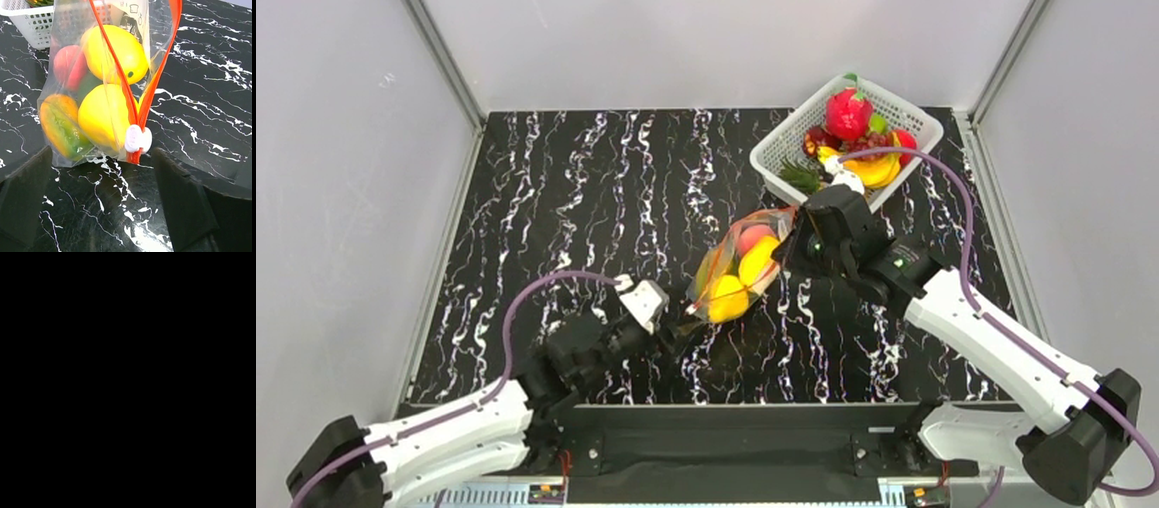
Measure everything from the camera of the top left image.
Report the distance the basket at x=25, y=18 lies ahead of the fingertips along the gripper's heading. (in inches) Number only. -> 12.3
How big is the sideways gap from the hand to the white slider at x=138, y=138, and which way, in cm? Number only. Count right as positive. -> 2.1
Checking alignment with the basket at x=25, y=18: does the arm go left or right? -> left
